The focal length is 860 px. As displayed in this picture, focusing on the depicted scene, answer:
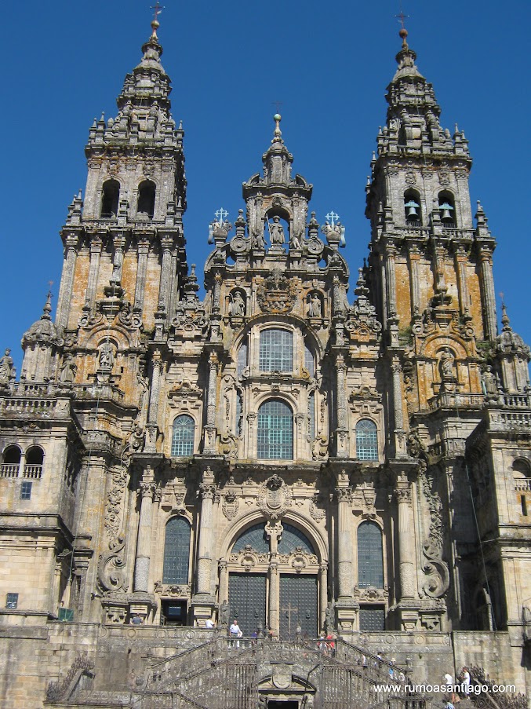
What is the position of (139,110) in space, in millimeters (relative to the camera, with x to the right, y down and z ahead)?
(-6805, -13144, 46156)

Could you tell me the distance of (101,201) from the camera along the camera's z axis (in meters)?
41.8

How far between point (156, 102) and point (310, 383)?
1912 centimetres

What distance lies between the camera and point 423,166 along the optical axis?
141 ft

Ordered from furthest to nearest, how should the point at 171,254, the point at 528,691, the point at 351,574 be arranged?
the point at 171,254 > the point at 351,574 > the point at 528,691

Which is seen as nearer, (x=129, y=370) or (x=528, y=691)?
(x=528, y=691)

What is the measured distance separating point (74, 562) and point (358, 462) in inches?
459

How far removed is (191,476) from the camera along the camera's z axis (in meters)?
35.2

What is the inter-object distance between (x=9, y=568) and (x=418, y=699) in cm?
1404

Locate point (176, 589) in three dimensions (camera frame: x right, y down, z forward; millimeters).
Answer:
(-3444, 9112, 33281)

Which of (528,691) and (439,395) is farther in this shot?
(439,395)

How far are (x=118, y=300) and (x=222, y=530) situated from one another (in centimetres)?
1128

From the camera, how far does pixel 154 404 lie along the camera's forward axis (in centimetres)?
3566

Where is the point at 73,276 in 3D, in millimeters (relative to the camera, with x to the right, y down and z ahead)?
(-8819, -3564, 39312)

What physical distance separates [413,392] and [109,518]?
13803 millimetres

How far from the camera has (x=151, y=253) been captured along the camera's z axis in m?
40.0

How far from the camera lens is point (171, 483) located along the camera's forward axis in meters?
35.2

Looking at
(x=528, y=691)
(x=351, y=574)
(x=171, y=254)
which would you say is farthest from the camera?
(x=171, y=254)

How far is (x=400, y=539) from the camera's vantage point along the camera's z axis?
33.5 meters

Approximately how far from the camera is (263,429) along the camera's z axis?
36.6 m

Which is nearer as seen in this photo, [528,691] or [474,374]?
[528,691]

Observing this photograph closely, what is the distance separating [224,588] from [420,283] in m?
16.3

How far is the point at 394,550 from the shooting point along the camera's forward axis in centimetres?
3388
